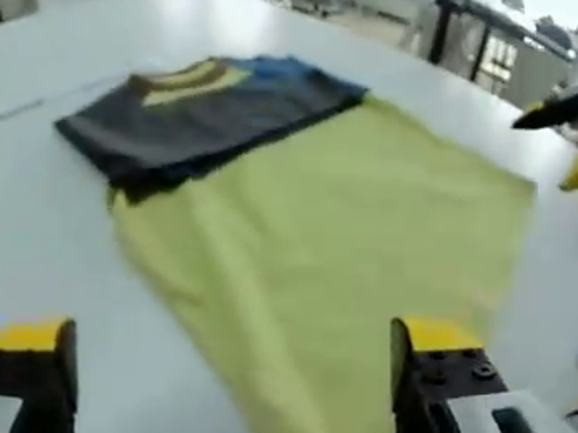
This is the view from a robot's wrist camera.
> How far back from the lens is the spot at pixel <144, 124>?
0.305 m
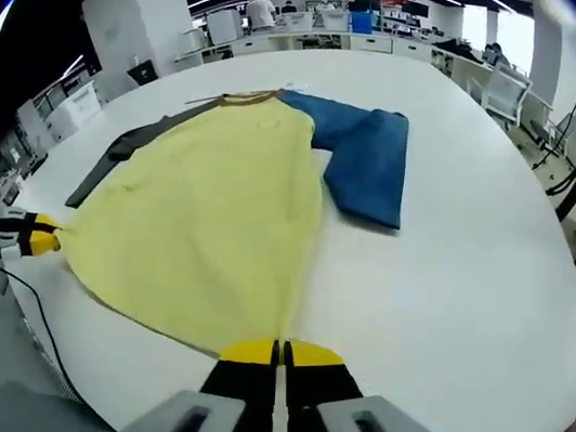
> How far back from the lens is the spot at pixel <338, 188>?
0.203 m
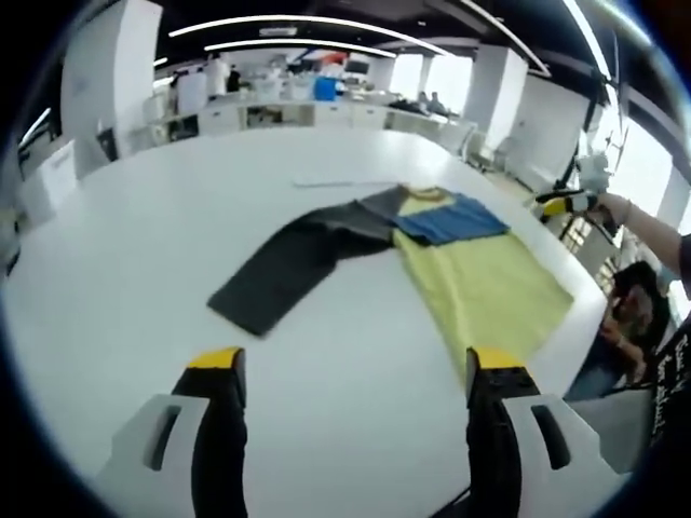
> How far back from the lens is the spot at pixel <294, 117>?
3.823 m
